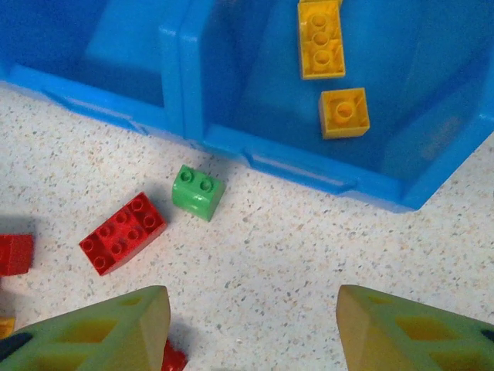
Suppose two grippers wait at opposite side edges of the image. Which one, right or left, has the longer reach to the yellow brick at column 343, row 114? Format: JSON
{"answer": "left"}
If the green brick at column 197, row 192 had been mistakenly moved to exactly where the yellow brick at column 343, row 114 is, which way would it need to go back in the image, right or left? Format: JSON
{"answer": "left"}
